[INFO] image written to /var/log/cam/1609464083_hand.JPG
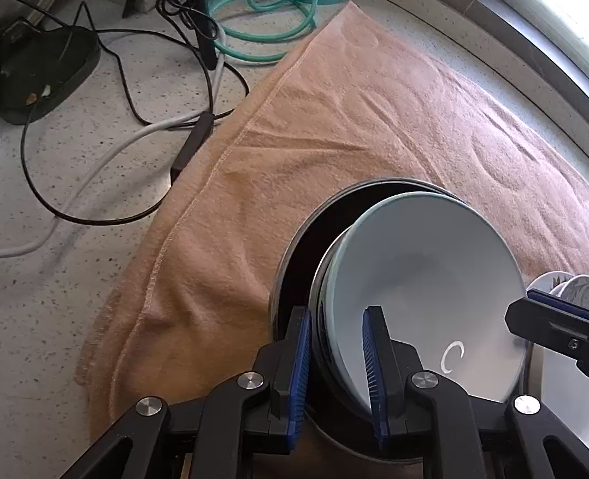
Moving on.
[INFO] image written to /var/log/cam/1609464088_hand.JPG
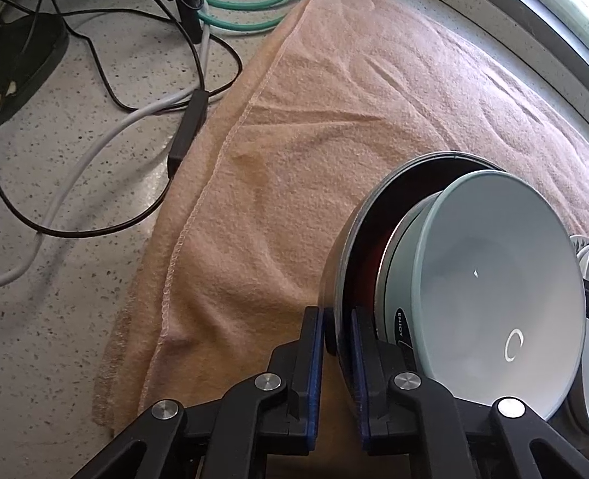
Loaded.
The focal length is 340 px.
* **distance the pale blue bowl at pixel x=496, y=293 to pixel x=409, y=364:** 7.2 centimetres.
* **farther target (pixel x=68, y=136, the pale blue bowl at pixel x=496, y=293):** Pixel x=68, y=136.
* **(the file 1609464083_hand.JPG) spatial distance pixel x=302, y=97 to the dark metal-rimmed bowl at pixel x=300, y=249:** 16.6 centimetres.
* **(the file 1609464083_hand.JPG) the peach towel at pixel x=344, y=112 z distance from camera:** 26.4 centimetres.
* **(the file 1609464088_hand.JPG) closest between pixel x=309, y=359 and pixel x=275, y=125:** Pixel x=309, y=359.
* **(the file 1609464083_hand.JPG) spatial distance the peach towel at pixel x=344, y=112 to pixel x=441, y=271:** 16.7 centimetres.
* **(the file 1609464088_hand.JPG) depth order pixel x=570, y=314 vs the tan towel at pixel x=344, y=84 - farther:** The tan towel at pixel x=344, y=84.
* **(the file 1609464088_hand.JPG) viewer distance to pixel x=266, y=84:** 20.7 centimetres.
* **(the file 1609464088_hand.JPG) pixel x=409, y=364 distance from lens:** 9.3 centimetres.
